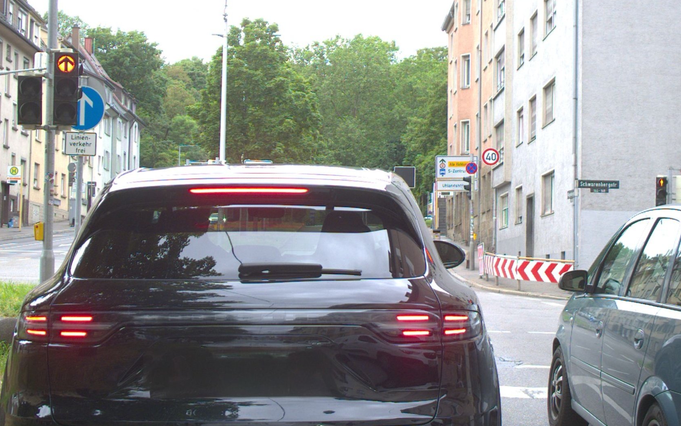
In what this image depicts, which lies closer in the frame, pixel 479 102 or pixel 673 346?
pixel 673 346

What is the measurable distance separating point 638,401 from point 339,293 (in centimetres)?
285

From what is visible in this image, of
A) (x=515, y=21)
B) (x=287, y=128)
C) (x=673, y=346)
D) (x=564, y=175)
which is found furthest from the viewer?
(x=287, y=128)

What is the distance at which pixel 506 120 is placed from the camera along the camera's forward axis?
5398 centimetres

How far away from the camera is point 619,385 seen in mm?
7533

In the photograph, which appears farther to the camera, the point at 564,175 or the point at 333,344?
the point at 564,175

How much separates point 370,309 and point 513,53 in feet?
160

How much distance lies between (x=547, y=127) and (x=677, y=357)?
125 feet

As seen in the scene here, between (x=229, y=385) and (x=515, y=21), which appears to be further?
(x=515, y=21)

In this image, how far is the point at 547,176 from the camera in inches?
1749

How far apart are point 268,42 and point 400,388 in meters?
57.0

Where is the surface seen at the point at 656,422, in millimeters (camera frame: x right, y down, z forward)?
(1577, 1036, 6982)

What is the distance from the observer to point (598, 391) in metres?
8.28

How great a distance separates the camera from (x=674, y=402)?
21.5 feet

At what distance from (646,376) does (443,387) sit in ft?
7.09

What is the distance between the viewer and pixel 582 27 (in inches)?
1509

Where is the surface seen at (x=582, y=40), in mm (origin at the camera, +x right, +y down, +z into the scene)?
(6615, -4679, 38297)

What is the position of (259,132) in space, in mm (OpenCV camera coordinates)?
(-3593, -3554, 61880)

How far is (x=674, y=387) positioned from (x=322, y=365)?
251cm

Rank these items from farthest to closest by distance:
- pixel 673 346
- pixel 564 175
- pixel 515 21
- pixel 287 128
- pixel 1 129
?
pixel 1 129
pixel 287 128
pixel 515 21
pixel 564 175
pixel 673 346

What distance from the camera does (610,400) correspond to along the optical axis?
25.7ft

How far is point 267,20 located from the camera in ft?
208

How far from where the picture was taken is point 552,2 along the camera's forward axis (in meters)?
44.0
